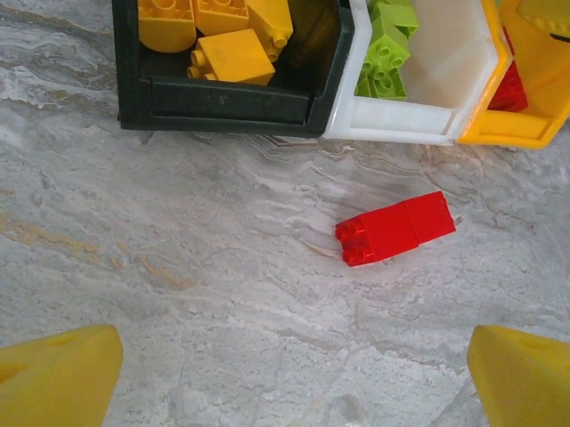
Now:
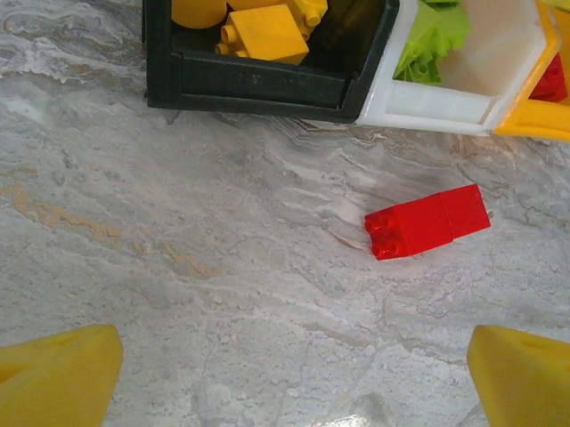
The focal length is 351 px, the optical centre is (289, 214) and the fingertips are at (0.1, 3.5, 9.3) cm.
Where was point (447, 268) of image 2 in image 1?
[417, 272]
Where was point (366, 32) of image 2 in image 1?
[327, 53]
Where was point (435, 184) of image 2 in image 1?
[404, 192]
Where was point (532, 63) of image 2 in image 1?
[486, 77]
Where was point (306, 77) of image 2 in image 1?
[272, 97]
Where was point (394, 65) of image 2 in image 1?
[354, 83]
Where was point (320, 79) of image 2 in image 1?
[285, 98]
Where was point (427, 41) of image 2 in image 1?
[388, 59]
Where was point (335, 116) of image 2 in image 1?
[301, 131]
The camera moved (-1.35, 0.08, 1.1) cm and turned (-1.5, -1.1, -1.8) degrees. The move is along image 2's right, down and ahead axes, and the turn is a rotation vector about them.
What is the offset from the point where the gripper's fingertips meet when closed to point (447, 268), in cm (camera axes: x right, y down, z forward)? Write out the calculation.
In image 1: (417, 272)
Lens distortion: small
Corrected for the turn = (417, 272) rotated by (1.5, 1.1, 1.8) degrees = (422, 267)
Disparity in x = 422 - 447 = -25 px
Pixels from centre = 422 - 289 = 133 px
Depth = (focal length * move right - pixels from centre * move ahead) / disparity = (351 * (-1.35) - 133 * 1.1) / (-25) = (-473.85 - 146.3) / (-25) = -620.15 / (-25) = 24.8 cm
Right of the camera = (x - centre x) * depth / focal length = (447 - 289) * 24.8 / 351 = 11.2 cm
Down from the camera = (y - centre y) * depth / focal length = (268 - 214) * 24.8 / 351 = 3.8 cm
From the fingertips = (right, down, depth) - fingertips = (11.2, 3.8, 24.8) - (0.1, 3.5, 9.3) = (11.1, 0.3, 15.5) cm
Would the fingertips close on that exact spot? no
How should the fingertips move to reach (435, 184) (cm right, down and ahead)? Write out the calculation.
In image 1: (404, 192)
Lens distortion: small, but the shift is too small to rely on once the turn is undone
Depth: about 26.9 cm
Right of the camera = (x - centre x) * depth / focal length = (435 - 289) * 26.9 / 351 = 11.2 cm
Down from the camera = (y - centre y) * depth / focal length = (184 - 214) * 26.9 / 351 = -2.3 cm
From the fingertips = (right, down, depth) - fingertips = (11.2, -2.3, 26.9) - (0.1, 3.5, 9.3) = (11.1, -5.8, 17.6) cm
Would the fingertips close on that exact spot? no
